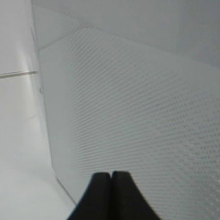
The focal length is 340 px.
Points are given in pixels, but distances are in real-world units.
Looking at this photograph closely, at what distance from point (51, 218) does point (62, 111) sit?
0.128 m

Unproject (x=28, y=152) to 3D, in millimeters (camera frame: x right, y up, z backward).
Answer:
(-89, -47, -371)

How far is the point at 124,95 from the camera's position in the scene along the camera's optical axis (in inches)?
6.82

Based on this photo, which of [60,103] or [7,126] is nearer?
[60,103]

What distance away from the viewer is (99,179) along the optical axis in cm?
11.0

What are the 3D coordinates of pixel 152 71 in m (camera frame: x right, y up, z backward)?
(0.019, 0.017, -0.147)

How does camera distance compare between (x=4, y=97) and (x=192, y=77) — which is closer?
(x=192, y=77)

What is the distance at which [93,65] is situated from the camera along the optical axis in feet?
0.615

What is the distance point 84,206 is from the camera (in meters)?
0.092

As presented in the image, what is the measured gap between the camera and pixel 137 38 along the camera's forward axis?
5.79 inches

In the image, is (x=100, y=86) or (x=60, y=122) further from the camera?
(x=60, y=122)

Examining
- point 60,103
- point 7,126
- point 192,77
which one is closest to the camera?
point 192,77

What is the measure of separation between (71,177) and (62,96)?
0.092 m

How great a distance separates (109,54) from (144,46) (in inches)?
1.15

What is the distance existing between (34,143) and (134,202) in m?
0.299

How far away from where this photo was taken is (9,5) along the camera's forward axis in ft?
2.107

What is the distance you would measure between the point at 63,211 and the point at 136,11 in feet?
0.791

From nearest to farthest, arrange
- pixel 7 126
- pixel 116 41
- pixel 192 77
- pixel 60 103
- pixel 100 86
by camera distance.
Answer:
pixel 192 77
pixel 116 41
pixel 100 86
pixel 60 103
pixel 7 126

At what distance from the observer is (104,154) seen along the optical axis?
8.71 inches

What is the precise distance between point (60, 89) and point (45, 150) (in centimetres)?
15.2

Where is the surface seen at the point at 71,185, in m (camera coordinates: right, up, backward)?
(-0.035, -0.069, -0.309)

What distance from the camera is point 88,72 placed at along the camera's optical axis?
195 mm

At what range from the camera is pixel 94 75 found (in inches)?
7.49
